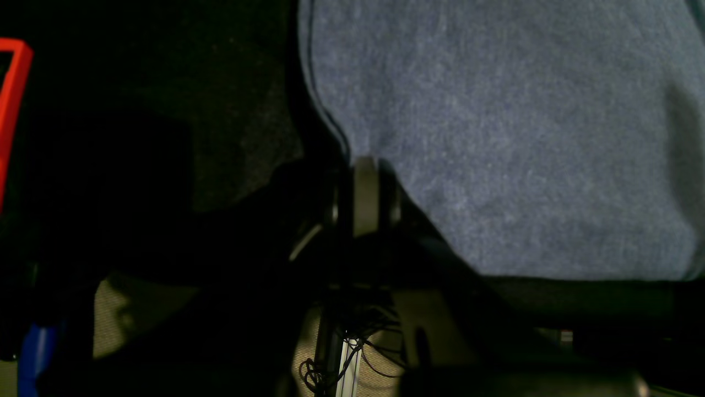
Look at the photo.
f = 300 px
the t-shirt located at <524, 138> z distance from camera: 6 in.
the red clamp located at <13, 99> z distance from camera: 3 in.
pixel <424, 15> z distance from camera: 5 in.
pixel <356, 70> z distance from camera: 5 in.
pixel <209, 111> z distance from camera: 4 in.
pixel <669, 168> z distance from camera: 7 in.
